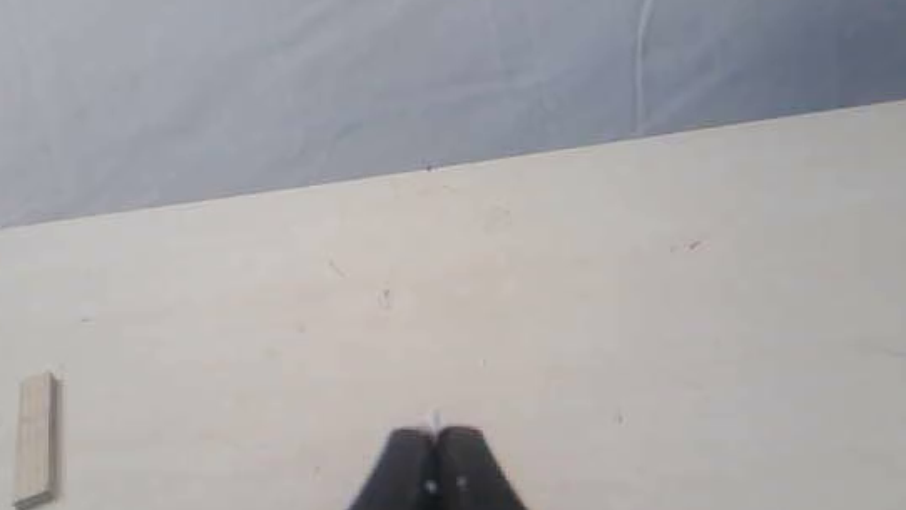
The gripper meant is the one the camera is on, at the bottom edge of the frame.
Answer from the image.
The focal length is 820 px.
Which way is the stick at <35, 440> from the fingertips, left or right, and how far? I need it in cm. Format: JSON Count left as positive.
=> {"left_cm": 22.1}
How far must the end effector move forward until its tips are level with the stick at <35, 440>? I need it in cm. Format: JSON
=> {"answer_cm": 30.1}
